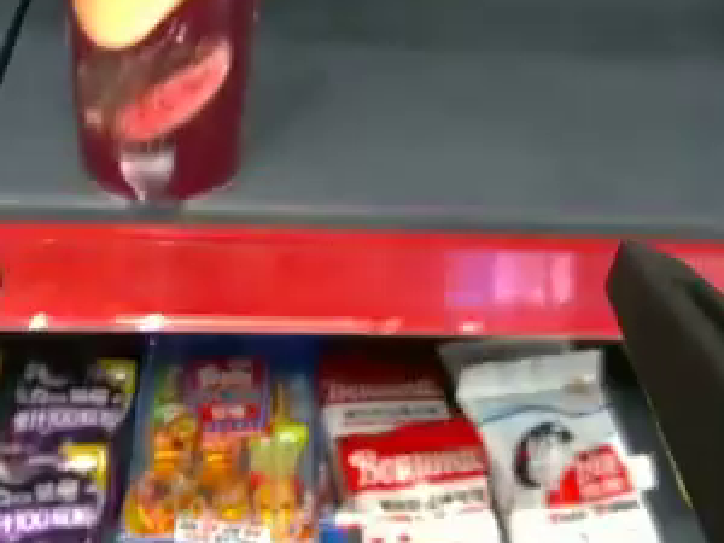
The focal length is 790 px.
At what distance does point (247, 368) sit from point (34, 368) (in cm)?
19.7

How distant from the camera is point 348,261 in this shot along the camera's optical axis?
303mm

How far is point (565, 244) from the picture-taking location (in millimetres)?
320

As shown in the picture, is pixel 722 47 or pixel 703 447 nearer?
pixel 703 447

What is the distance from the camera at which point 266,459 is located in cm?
65.3

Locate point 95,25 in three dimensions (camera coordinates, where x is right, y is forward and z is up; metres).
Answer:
(-0.088, 0.252, 0.081)

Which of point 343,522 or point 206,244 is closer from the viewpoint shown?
point 206,244

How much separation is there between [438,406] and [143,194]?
1.605ft

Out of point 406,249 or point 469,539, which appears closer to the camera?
point 406,249

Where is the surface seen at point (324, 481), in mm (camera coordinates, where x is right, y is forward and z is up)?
(-34, 665, -179)

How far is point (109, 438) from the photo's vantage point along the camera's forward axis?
2.152 ft

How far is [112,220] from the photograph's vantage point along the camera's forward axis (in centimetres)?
28.4

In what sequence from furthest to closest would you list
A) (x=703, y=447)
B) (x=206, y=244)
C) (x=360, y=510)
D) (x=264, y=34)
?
(x=360, y=510) > (x=264, y=34) > (x=206, y=244) > (x=703, y=447)

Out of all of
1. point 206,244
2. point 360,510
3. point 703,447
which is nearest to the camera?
point 703,447

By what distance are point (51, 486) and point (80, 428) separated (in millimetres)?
59

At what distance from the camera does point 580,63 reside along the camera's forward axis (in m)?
0.43

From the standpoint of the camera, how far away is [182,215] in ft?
0.95

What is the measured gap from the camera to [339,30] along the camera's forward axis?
0.42 metres

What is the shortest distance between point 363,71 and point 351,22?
0.05 m

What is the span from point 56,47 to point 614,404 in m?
0.64

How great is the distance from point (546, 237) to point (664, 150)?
0.09m

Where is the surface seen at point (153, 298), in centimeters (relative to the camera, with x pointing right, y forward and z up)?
(-8.0, 29.2, -1.0)

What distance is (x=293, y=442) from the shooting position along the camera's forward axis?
2.199 feet
